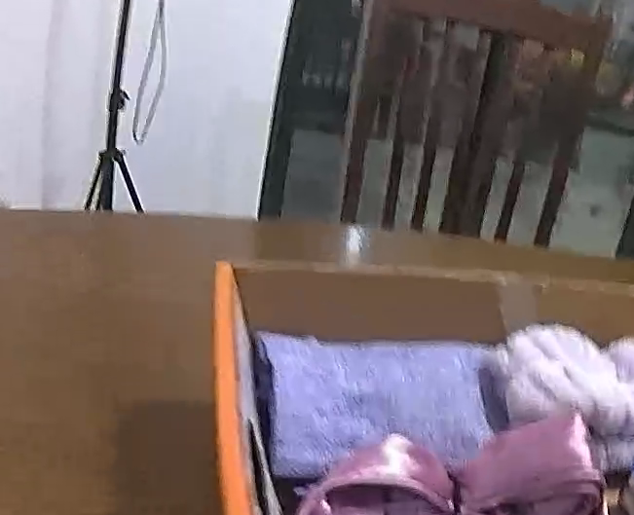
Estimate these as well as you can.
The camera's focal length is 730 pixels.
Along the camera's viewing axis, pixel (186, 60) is 1.76 m out.
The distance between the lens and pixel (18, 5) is 1.41 m.
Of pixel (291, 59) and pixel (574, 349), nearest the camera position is pixel (574, 349).
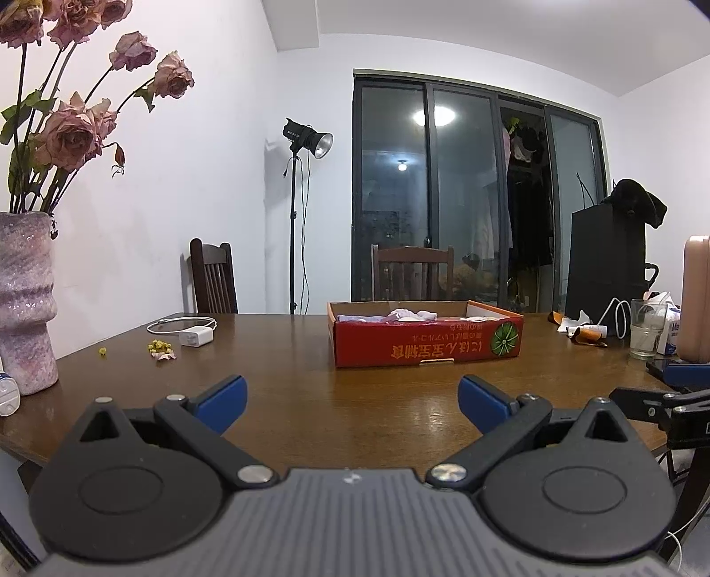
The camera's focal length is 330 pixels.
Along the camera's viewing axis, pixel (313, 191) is 2.17 m out.
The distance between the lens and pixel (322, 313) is 2.27 m.
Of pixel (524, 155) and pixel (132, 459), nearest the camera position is pixel (132, 459).
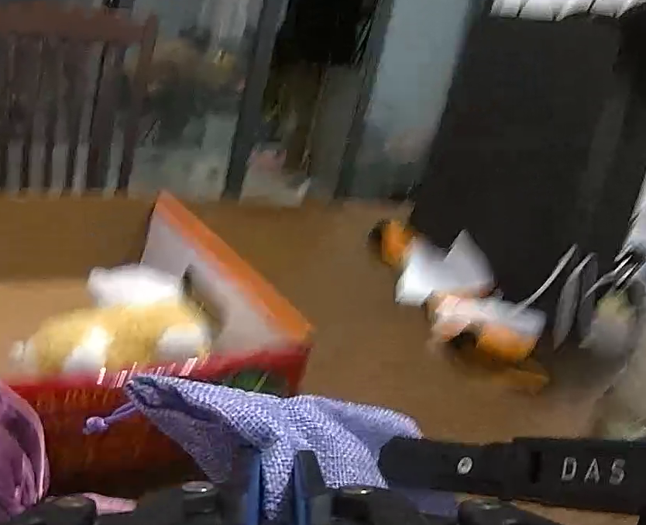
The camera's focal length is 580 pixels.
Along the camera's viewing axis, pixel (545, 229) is 0.56 m out.
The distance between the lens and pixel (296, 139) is 2.53 m.
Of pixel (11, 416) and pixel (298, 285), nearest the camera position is pixel (11, 416).
